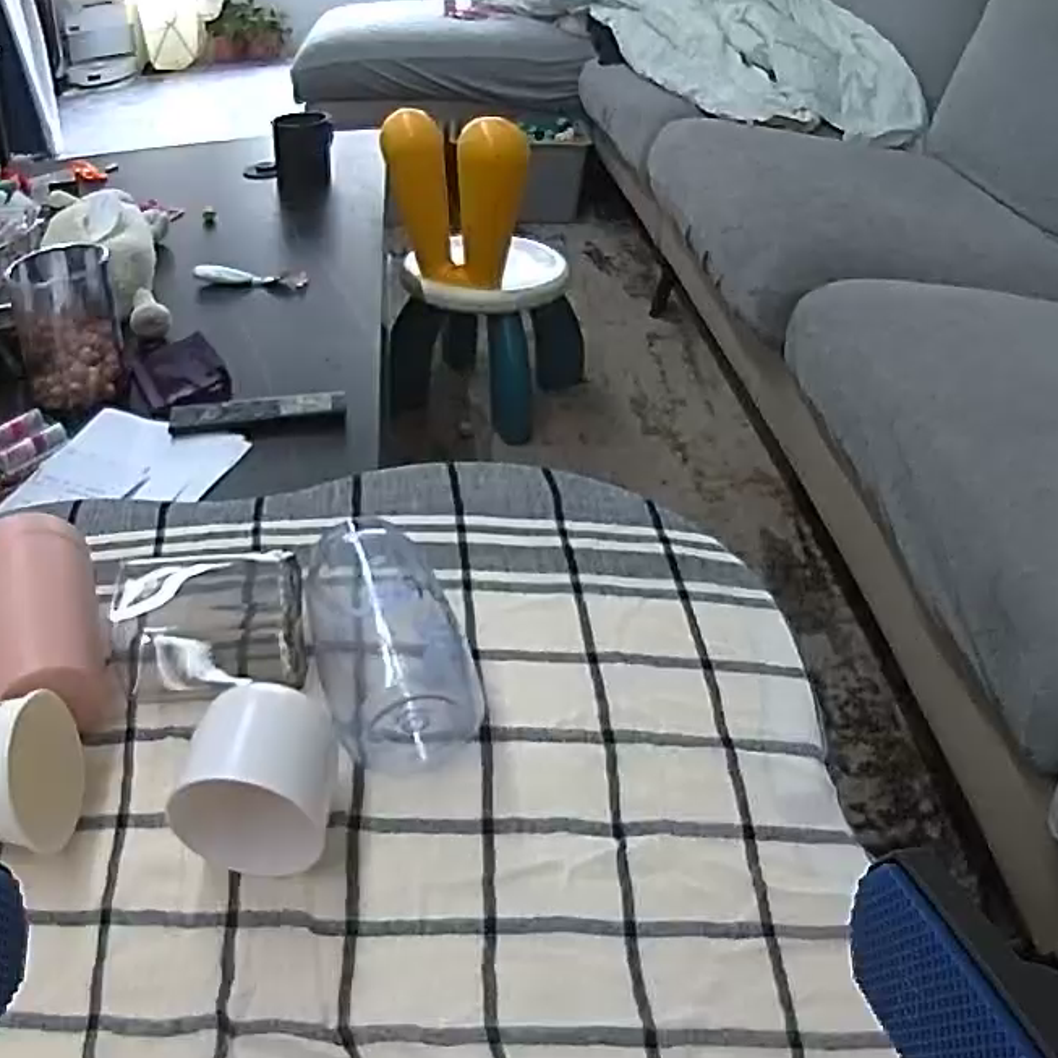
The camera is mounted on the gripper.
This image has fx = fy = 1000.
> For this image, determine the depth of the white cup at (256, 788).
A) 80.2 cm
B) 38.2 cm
B) 38.2 cm
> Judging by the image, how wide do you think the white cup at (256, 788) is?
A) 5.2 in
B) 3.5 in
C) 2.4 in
C) 2.4 in
